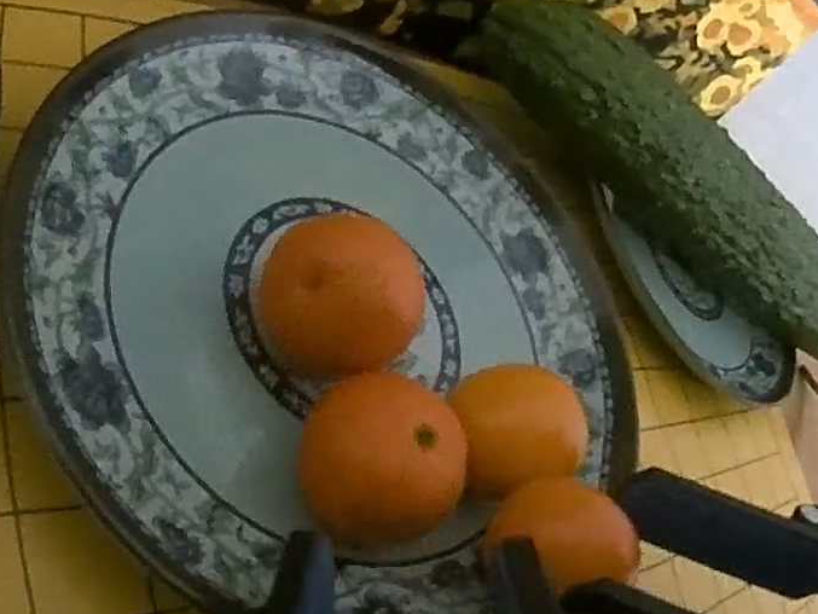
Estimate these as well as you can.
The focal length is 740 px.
Input: How wide must the gripper open to fit around the orange @ column 381, row 456? Give it in cm. A rough figure will do. Leave out the unit.
Output: 3
Input: From where this photo was taken, how far away is the orange @ column 381, row 456? Give it in cm. A rough figure will do. Leave out the unit.
Output: 13
Input: How far apart, point to point, are the blue patterned plate @ column 737, row 357 and the orange @ column 381, row 456? Give it in cm. A rough figure will do. Leave out the unit.
Output: 23
